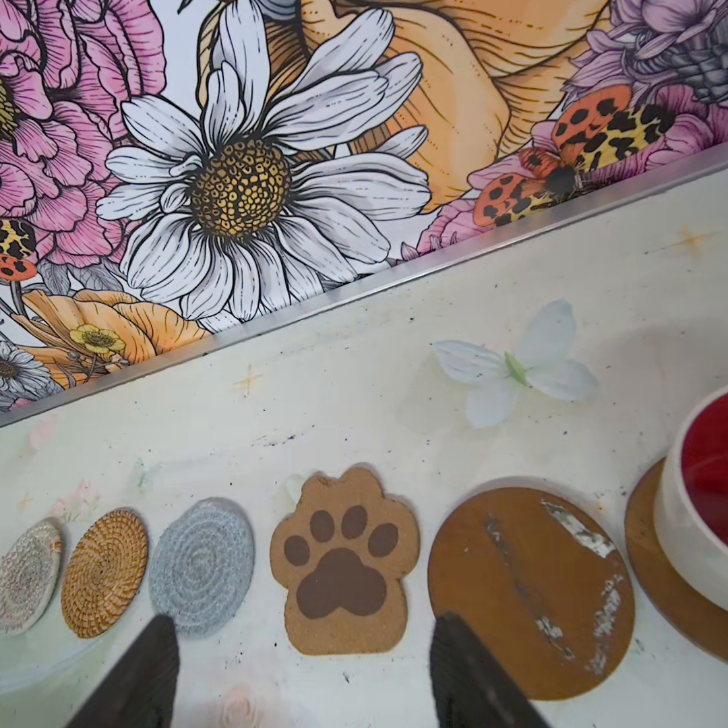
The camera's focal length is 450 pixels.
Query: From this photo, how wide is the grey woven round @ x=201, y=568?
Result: 4.1 inches
